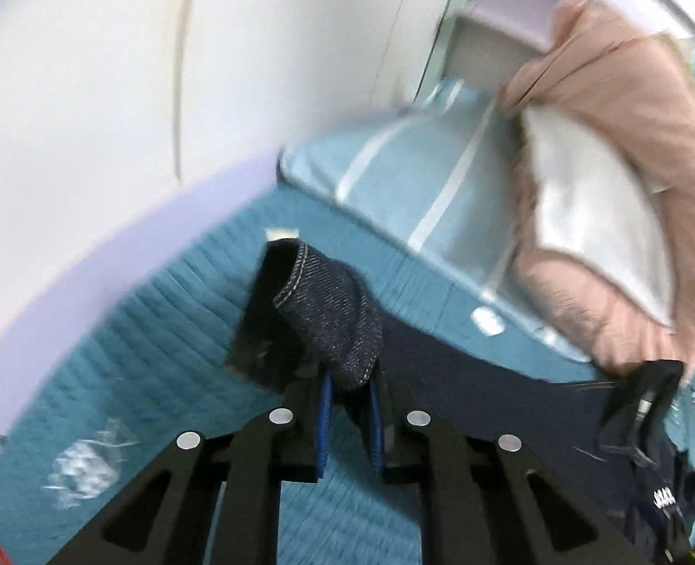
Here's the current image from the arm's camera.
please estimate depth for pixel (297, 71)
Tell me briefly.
Pixel (297, 71) sits 273 mm from the camera.
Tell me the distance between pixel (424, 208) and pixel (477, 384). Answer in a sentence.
The real-world distance between pixel (424, 208) and pixel (477, 384) is approximately 235 mm.
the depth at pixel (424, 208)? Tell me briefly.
In camera coordinates, pixel (424, 208) has a depth of 374 mm.
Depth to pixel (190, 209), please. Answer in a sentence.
The distance between the camera and pixel (190, 209) comes out to 238 mm.
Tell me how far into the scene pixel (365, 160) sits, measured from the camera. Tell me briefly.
From the lens, pixel (365, 160) is about 374 mm away.
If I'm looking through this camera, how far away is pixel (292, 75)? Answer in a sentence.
The distance between the camera and pixel (292, 75) comes out to 272 mm.
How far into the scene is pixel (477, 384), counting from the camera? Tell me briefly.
The depth of pixel (477, 384) is 224 mm.
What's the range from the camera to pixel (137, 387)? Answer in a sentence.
Relative to the camera, pixel (137, 387) sits at a depth of 159 mm.
